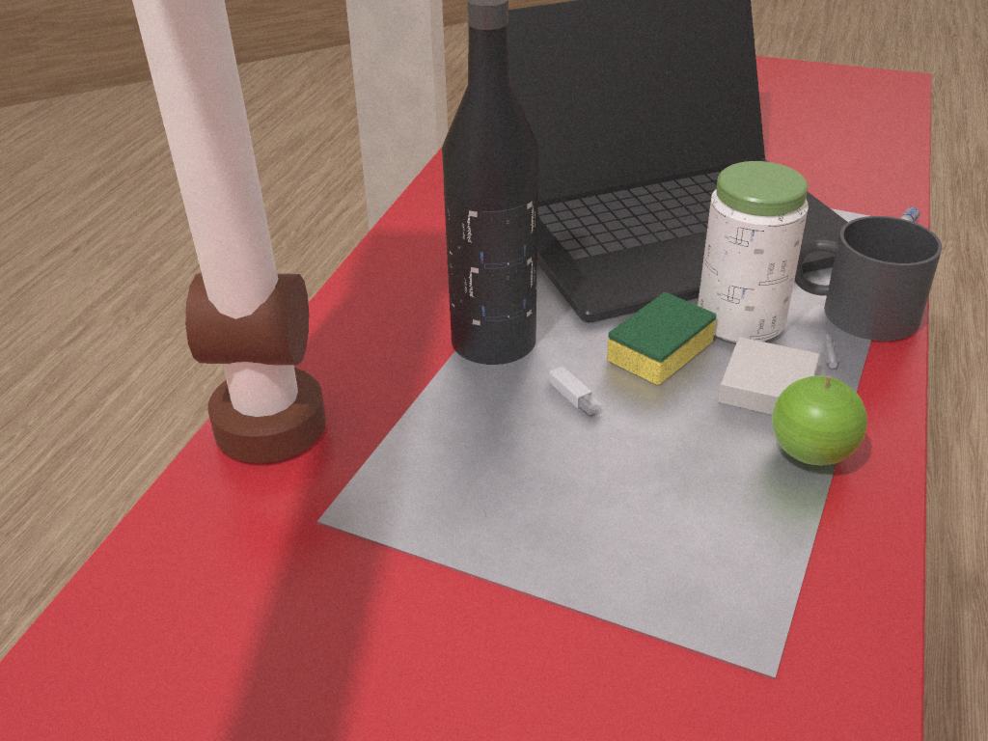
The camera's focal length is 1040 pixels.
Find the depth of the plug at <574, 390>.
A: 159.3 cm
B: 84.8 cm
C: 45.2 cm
B

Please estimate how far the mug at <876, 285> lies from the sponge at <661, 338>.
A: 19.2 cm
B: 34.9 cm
A

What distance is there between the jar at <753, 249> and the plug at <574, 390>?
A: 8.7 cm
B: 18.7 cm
B

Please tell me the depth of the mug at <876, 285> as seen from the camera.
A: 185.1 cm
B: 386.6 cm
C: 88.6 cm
C

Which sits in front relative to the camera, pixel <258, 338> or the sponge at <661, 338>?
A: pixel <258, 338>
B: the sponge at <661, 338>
A

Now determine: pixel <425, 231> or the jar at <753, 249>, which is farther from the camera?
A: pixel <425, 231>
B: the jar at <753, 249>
A

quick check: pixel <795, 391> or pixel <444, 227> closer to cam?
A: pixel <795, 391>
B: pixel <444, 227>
A

